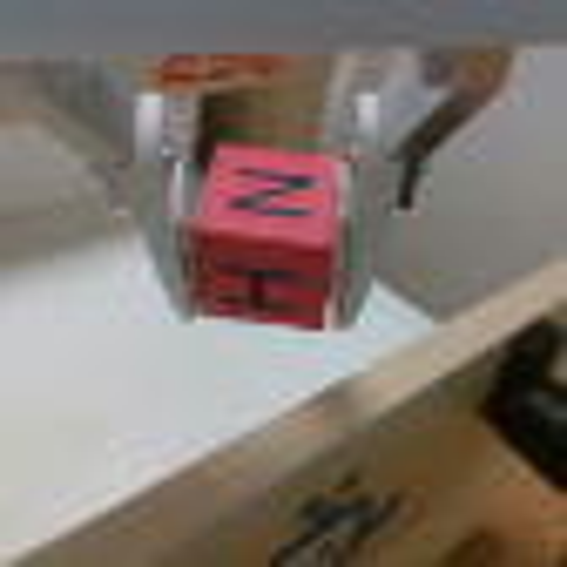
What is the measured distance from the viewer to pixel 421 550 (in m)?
0.312

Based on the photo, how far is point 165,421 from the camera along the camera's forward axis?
26.1 cm

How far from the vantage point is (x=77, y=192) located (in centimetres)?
36.9

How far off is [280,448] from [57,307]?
16.3 centimetres

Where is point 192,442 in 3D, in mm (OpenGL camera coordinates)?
(-35, -57, -255)

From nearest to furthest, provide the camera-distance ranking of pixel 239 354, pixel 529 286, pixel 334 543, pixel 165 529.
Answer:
pixel 165 529
pixel 334 543
pixel 529 286
pixel 239 354

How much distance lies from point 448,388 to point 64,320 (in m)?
0.163

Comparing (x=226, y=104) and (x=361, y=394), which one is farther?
(x=226, y=104)

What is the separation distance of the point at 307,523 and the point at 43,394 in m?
0.119

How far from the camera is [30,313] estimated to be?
296 mm

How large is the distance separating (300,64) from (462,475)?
237mm

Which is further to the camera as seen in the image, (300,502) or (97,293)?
(97,293)

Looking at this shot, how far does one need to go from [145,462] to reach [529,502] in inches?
10.22

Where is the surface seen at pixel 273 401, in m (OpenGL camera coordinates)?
(-0.007, -0.046, -0.279)

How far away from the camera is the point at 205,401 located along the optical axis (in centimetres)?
27.3

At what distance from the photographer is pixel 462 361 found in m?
0.215

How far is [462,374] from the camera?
0.722 feet

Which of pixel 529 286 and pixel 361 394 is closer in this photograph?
pixel 361 394

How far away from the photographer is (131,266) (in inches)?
13.18

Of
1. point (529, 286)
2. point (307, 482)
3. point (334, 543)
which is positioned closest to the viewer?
point (307, 482)

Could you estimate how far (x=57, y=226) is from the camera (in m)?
0.352

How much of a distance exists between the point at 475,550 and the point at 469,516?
1.88 inches

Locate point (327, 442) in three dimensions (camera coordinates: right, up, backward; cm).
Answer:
(0.9, -4.0, -17.9)
